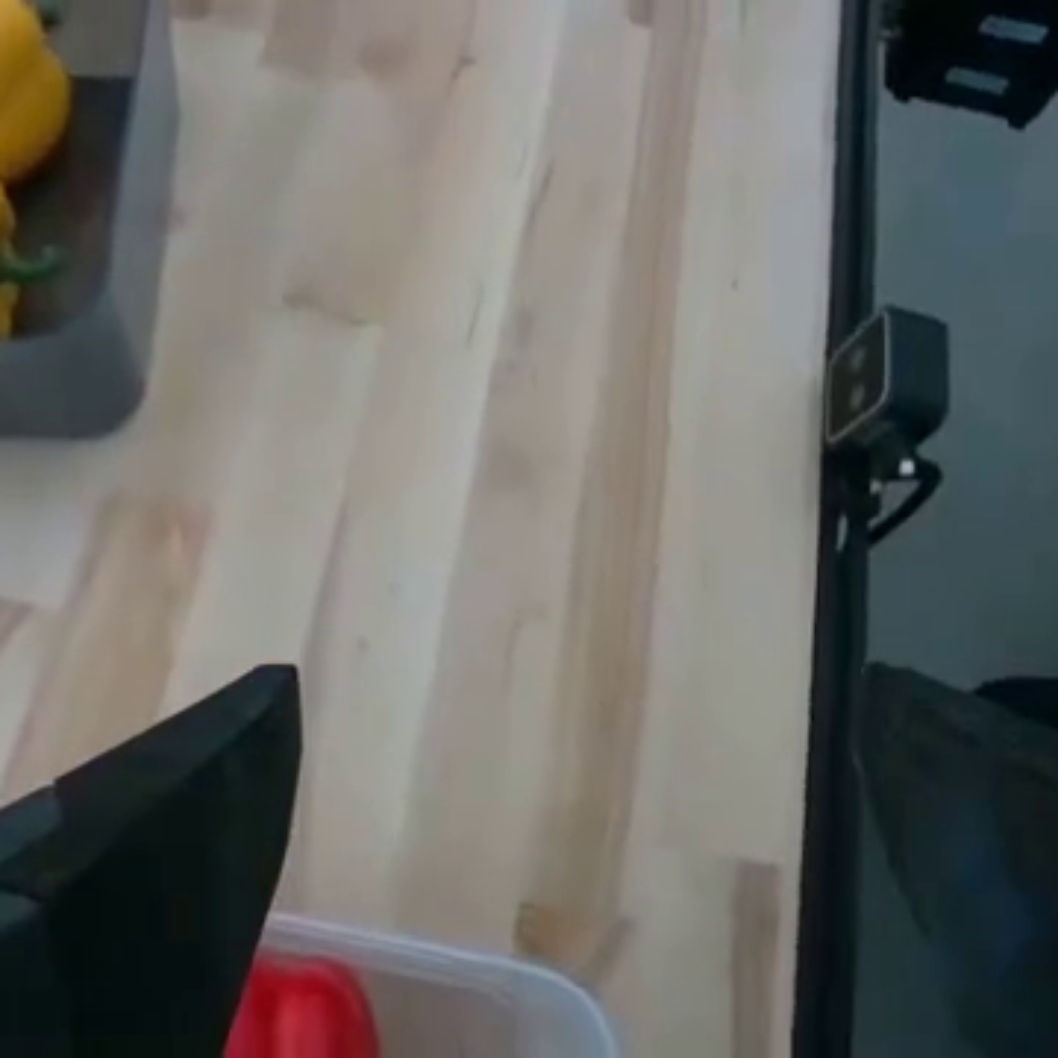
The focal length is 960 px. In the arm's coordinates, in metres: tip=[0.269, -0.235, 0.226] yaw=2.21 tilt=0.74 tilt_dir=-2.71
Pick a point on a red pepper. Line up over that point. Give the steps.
Red pepper: at (295, 1009)
Going straight down, the gripper lands at: (407, 841)
Error right in the picture ≈ -0.033 m
Error up in the picture ≈ -0.046 m
Picture right, in the arm's axes = (cos(yaw), sin(yaw)) = (cos(2.21), sin(2.21)) = (-0.597, 0.803)
Picture up, in the arm's axes = (-sin(yaw), cos(yaw)) = (-0.803, -0.597)
Move = error right * picture right + error up * picture up = -0.033 * (-0.597, 0.803) + (-0.046) * (-0.803, -0.597) = (0.057, 0.001) m
New position = tip + move = (0.269, -0.235) + (0.057, 0.001) = (0.326, -0.234) m
Length of the move = sqrt(0.057^2 + 0.001^2) = 0.057 m
Lined up to begin with (within 0.02 m)? 0.057 >= 0.02, so no
